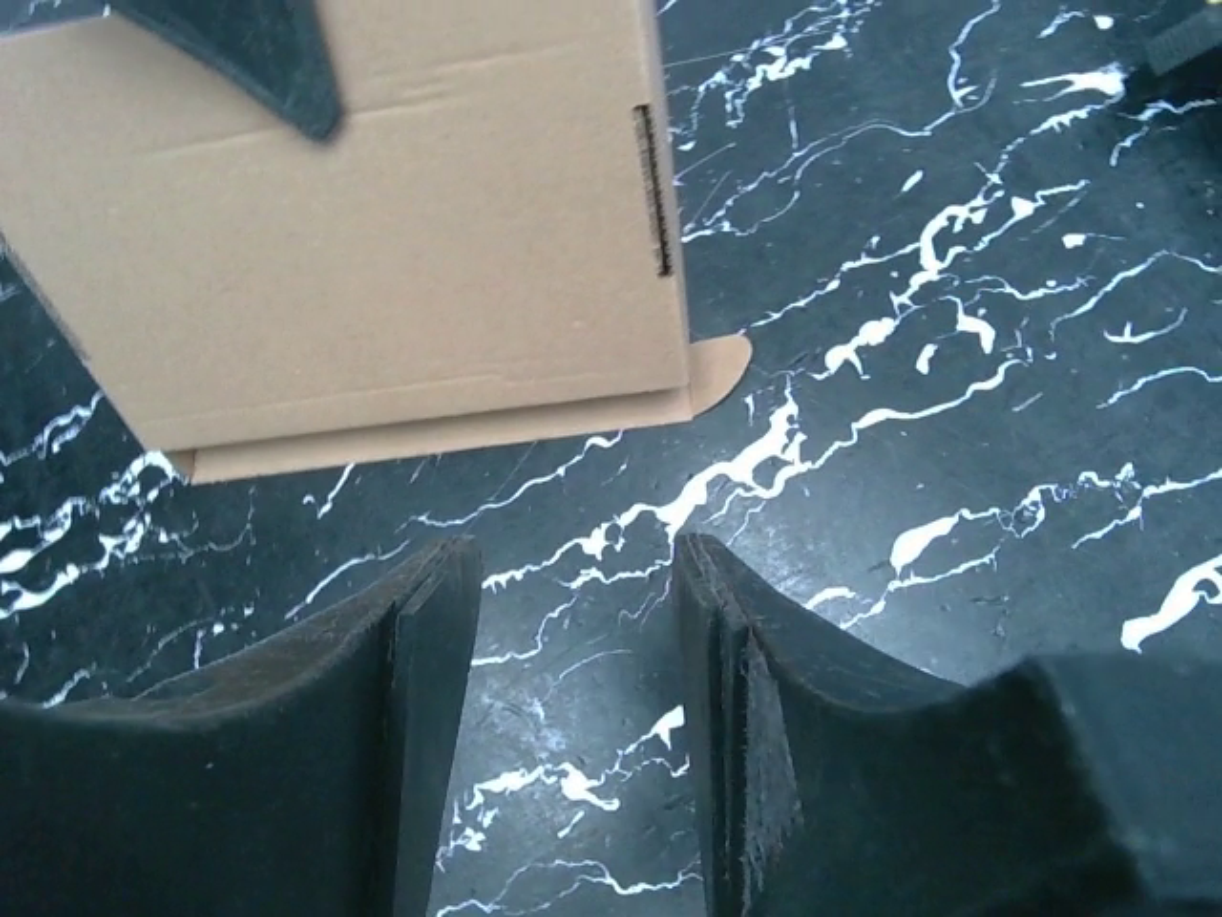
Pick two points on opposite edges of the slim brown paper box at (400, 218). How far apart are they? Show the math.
Real span ≈ 19.7 cm
Endpoints: (24, 266), (670, 184)
Span in the image = √((670 − 24)² + (266 − 184)²) = 651 px
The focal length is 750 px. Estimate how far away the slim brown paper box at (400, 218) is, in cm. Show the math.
Distance from the camera = focal length × real span / span in the image = 750 × 19.7 / 651 = 22.7 cm
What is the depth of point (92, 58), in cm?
18.8
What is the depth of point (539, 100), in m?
0.192
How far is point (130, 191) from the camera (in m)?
0.210
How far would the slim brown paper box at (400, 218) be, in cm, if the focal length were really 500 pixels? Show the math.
Distance from the camera = focal length × real span / span in the image = 500 × 19.7 / 651 = 15.1 cm
